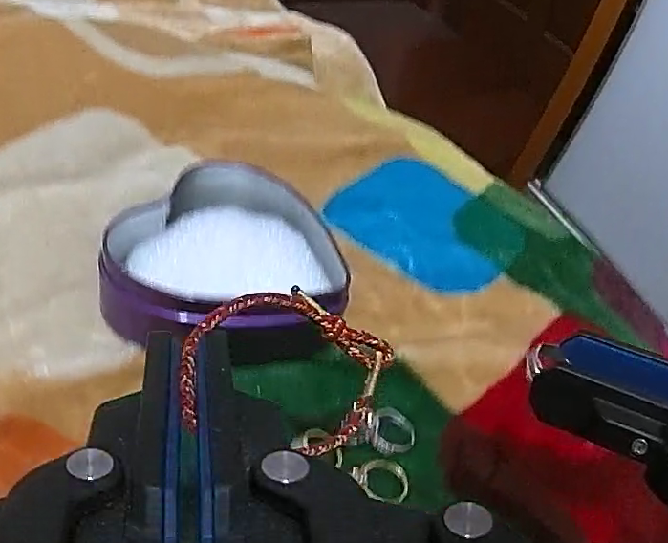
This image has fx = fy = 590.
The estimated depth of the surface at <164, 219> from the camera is 0.248 metres.
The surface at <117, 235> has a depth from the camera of 0.223 metres.
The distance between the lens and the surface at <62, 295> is 0.229 metres.
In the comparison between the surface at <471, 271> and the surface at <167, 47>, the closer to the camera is the surface at <471, 271>.
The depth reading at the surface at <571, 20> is 1.670 metres.
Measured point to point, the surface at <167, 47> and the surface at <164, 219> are 0.181 metres apart.
